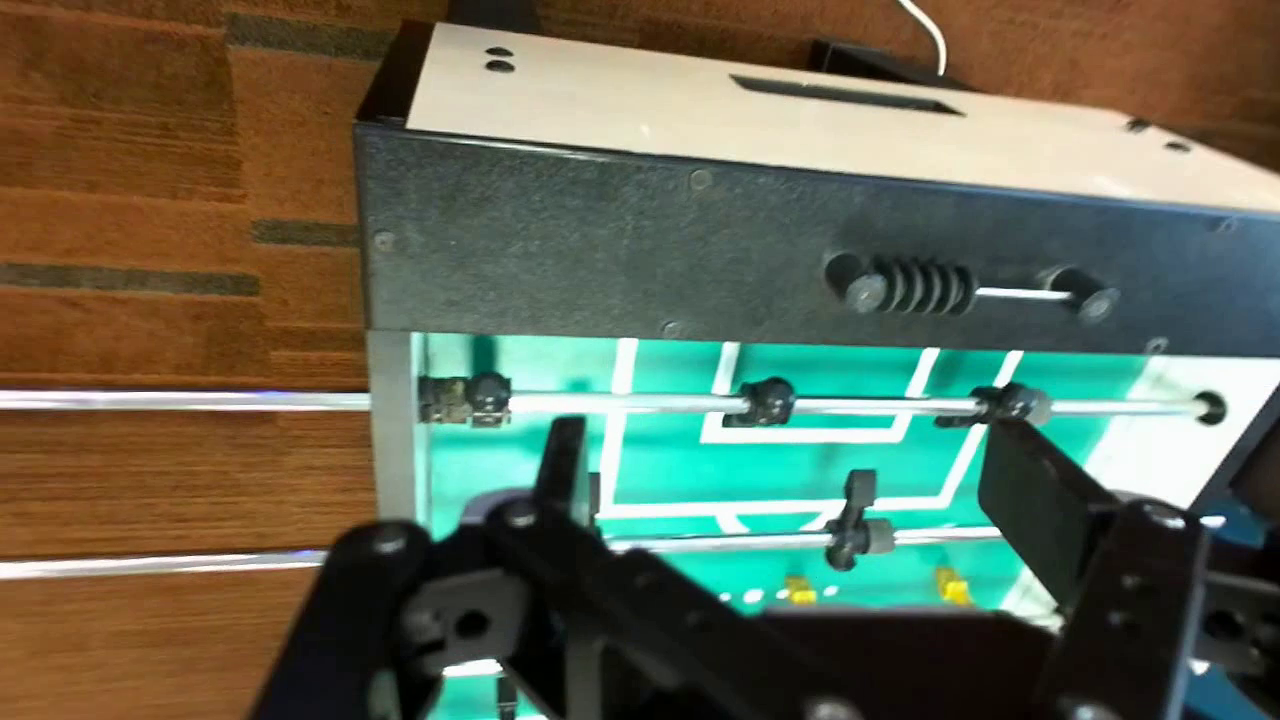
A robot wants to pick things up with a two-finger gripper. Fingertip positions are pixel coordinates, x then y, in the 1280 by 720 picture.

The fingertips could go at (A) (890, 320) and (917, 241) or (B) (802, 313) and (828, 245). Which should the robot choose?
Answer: A

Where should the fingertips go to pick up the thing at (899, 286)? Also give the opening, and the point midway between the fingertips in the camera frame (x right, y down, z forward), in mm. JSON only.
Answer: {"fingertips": [[887, 315], [916, 245]], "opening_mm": 51, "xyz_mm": [165, -52, 473]}

